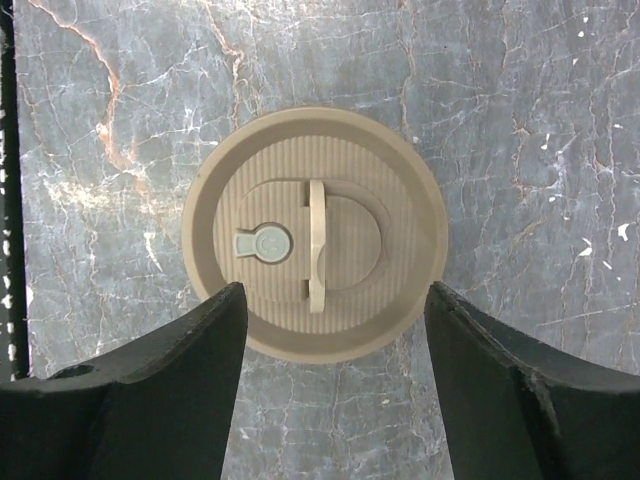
- How big is the gap between the gripper tips and the round tan ribbed lid at pixel x=315, y=224, in m?
- 0.032m
